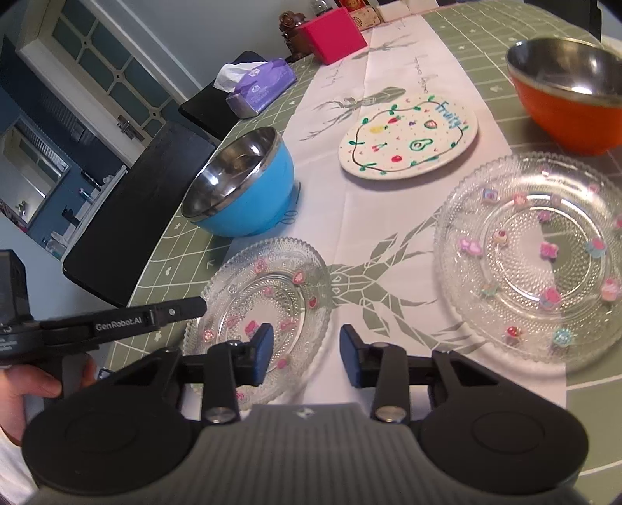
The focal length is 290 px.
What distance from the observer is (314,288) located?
0.713ft

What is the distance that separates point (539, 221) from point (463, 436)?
0.17 meters

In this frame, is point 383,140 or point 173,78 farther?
point 173,78

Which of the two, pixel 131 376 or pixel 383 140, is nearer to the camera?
pixel 131 376

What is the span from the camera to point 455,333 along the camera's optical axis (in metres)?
0.14

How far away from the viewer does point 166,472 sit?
0.119ft

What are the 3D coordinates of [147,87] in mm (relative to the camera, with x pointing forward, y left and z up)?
(1244, 897, 987)

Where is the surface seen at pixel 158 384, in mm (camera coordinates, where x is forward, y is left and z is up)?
(63, 38, -31)

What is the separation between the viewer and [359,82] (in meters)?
0.41

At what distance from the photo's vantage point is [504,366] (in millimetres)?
119

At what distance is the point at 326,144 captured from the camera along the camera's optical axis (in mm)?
339

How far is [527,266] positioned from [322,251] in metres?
0.16

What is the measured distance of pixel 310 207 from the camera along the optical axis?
11.08 inches

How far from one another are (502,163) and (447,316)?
135 millimetres

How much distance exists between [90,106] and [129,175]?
1.59m

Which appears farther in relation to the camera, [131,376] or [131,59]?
[131,59]

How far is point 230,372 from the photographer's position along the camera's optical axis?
7.5 cm
